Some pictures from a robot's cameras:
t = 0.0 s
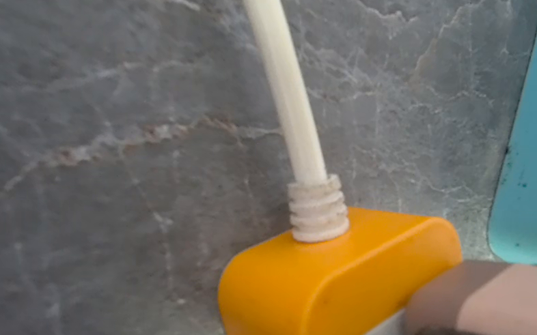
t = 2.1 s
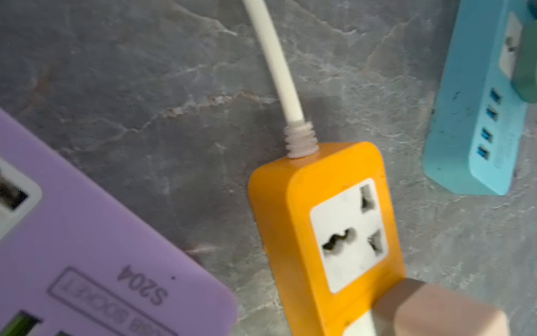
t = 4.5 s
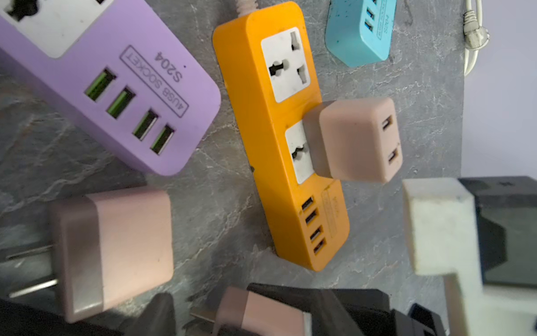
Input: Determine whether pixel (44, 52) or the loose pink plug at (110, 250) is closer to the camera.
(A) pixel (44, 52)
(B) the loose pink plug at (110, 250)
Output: (A)
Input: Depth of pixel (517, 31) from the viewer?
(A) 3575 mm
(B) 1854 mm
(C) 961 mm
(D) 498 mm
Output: (D)
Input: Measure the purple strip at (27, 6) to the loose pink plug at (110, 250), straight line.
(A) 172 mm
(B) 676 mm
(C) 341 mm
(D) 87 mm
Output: (D)
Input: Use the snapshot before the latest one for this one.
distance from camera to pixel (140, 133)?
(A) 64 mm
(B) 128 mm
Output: (B)
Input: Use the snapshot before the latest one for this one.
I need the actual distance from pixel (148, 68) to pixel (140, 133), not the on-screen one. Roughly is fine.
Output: 21 mm
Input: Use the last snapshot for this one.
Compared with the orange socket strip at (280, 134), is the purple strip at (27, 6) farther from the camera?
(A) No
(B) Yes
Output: (A)
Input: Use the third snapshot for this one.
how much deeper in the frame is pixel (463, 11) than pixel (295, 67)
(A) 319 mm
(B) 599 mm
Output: (A)
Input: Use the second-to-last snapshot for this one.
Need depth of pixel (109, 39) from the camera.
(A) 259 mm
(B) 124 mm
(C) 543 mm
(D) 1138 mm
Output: (B)
